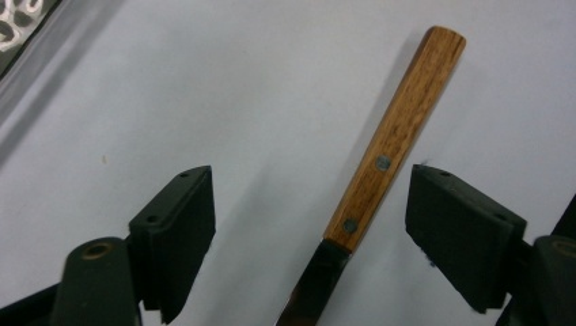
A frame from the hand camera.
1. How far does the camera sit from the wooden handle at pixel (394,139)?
approx. 12 centimeters
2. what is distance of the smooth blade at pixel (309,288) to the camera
approx. 11 centimeters
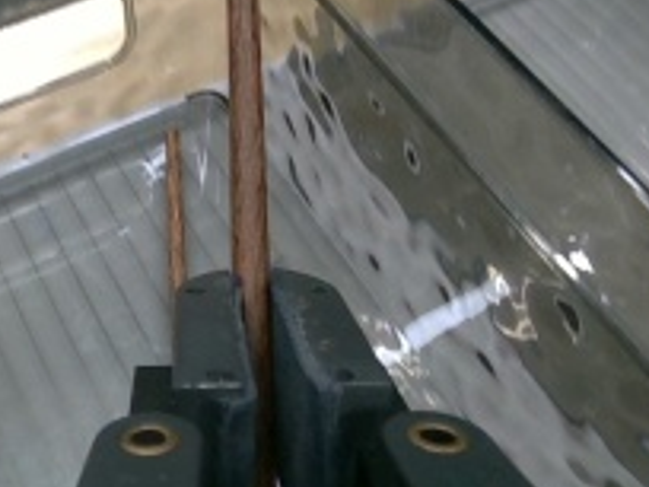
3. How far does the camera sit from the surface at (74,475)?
approx. 18 centimeters
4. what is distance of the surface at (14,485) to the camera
approx. 18 centimeters
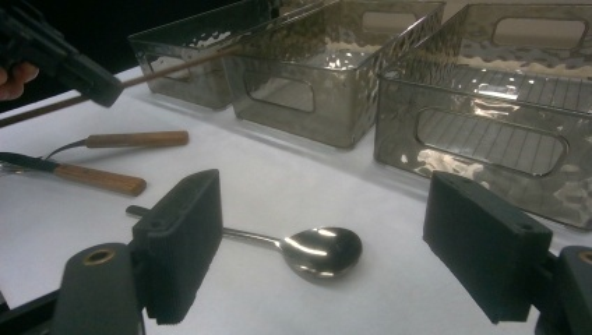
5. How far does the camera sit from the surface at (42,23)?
approx. 25 centimeters
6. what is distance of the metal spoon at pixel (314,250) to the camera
approx. 18 centimeters
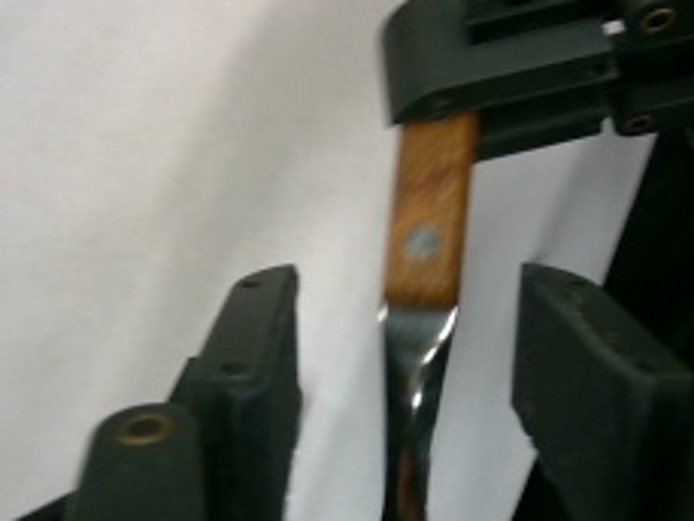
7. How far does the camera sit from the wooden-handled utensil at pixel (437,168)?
approx. 13 centimeters
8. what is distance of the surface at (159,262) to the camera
approx. 19 centimeters
